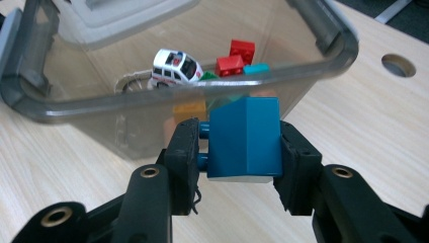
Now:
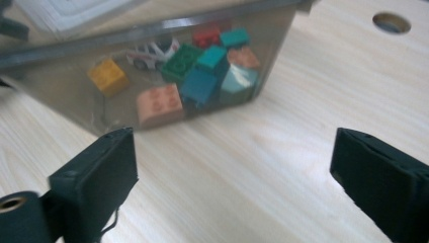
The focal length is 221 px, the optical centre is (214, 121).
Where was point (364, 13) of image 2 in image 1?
[375, 54]
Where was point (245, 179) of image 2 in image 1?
[259, 210]
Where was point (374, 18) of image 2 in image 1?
[383, 59]
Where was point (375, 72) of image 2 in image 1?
[382, 114]
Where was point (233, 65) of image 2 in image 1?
hidden
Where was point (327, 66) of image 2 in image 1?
[338, 103]
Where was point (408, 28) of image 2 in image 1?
[413, 73]
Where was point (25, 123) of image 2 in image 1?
[49, 136]
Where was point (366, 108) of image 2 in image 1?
[372, 149]
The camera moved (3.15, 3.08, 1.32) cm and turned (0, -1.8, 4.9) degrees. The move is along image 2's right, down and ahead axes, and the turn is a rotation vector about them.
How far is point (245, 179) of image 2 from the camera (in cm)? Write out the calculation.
In image 1: (259, 210)
Lens distortion: small
With the camera's turn undone = (259, 210) rotated by (0, 1.8, -4.9) degrees = (274, 206)
Shift in x = 274 - 245 = 29 px
Pixels from centre = 274 - 214 = 60 px
Depth = (focal length * move right - pixels from centre * move ahead) / shift = (221 * 3.15 - 60 * 1.32) / 29 = (696.15 - 79.2) / 29 = 616.95 / 29 = 21.3 cm
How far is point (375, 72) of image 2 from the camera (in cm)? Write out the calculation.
In image 1: (382, 114)
Lens distortion: small
With the camera's turn undone = (382, 114) rotated by (0, 1.8, -4.9) degrees = (392, 99)
Shift in y = 99 - 72 = 27 px
Pixels from centre = 99 - 121 = -22 px
Depth = (focal length * move down - pixels from centre * move ahead) / shift = (221 * 3.08 - (-22) * 1.32) / 27 = (680.68 - (-29.04)) / 27 = 709.72 / 27 = 26.3 cm
